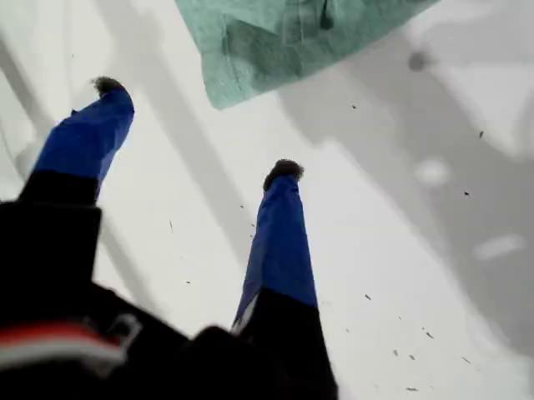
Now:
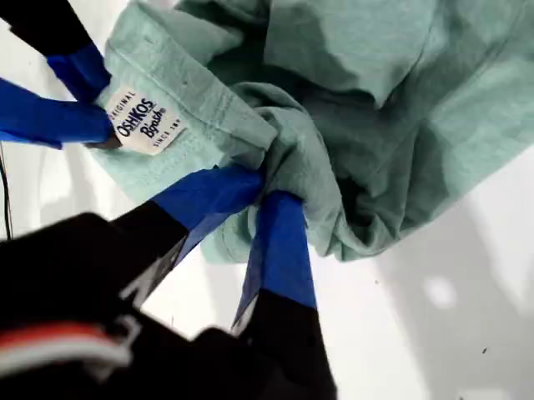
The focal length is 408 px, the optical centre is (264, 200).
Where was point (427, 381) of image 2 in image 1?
[436, 196]
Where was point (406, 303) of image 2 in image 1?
[394, 115]
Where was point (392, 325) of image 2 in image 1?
[385, 147]
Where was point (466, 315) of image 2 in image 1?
[464, 100]
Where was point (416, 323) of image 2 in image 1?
[410, 134]
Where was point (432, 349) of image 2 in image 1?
[434, 157]
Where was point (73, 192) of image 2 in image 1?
[37, 133]
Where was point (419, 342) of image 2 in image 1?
[418, 155]
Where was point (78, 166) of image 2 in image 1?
[30, 101]
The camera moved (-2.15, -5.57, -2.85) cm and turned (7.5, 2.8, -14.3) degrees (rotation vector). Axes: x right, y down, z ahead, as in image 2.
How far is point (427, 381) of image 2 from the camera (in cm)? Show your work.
Match in image 1: (436, 196)
Lens distortion: small
With the camera's turn undone = (436, 196) rotated by (-7.5, -2.8, 14.3) degrees = (404, 289)
Parallax in y = 289 - 381 = -92 px
Pixels from centre = 289 - 200 = 89 px
Depth = (focal length * move down - pixels from centre * move ahead) / parallax = (408 * (-5.57) - 89 * (-2.85)) / (-92) = (-2272.56 - (-253.65)) / (-92) = -2018.91 / (-92) = 21.9 cm
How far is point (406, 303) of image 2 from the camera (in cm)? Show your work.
Match in image 1: (394, 115)
Lens distortion: small
With the camera's turn undone = (394, 115) rotated by (-7.5, -2.8, 14.3) degrees = (381, 201)
Parallax in y = 201 - 303 = -102 px
Pixels from centre = 201 - 200 = 1 px
Depth = (focal length * move down - pixels from centre * move ahead) / parallax = (408 * (-5.57) - 1 * (-2.85)) / (-102) = (-2272.56 - (-2.85)) / (-102) = -2269.71 / (-102) = 22.3 cm
